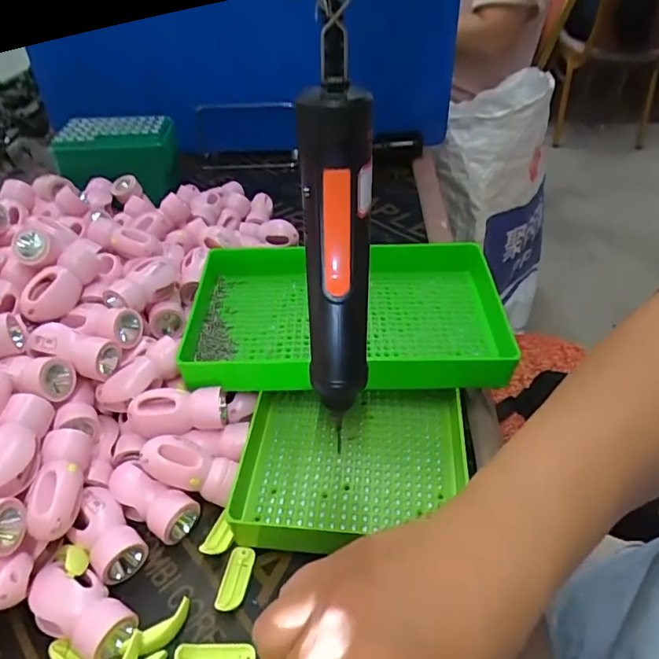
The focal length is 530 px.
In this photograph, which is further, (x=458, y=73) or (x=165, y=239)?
(x=458, y=73)

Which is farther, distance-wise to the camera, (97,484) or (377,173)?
(377,173)

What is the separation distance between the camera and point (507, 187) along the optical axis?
1.011 metres

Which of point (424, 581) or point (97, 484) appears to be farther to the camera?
point (97, 484)

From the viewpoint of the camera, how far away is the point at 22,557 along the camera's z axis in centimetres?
29.8

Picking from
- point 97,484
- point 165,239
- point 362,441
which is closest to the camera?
point 97,484

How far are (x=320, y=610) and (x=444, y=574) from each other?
0.056 m

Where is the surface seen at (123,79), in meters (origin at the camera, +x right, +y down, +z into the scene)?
(-0.313, -0.380, 0.800)

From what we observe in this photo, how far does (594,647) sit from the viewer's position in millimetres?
315

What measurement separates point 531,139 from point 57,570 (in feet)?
3.284

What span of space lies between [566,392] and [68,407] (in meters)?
0.319

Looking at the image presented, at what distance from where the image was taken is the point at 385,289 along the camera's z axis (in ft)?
1.544

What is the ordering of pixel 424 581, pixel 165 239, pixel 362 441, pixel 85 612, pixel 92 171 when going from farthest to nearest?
1. pixel 92 171
2. pixel 165 239
3. pixel 362 441
4. pixel 85 612
5. pixel 424 581

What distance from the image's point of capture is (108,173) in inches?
24.26

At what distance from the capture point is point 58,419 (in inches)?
13.76

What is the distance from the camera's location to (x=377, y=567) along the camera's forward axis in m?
0.235

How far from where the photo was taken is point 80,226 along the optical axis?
0.513 meters

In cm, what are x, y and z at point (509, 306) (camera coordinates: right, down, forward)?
(41.4, -5.3, 120.5)

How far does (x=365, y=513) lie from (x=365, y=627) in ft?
0.430

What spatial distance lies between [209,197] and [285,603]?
0.469 meters

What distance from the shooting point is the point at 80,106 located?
2.563 feet

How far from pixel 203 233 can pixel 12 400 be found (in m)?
0.257

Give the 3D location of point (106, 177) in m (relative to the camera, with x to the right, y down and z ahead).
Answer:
(-0.261, -0.178, 0.615)
